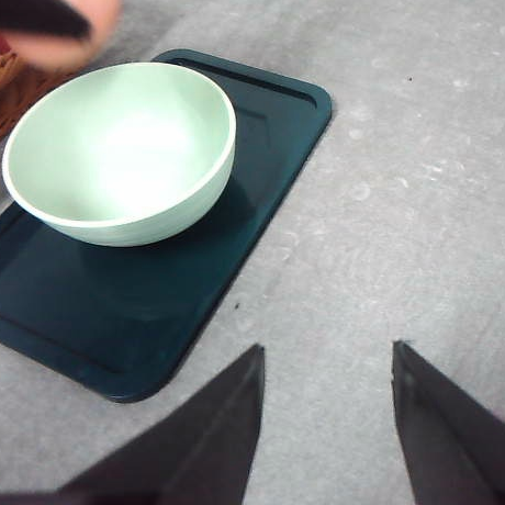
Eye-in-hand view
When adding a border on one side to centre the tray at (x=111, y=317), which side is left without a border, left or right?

right

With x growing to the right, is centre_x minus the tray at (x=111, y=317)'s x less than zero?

no

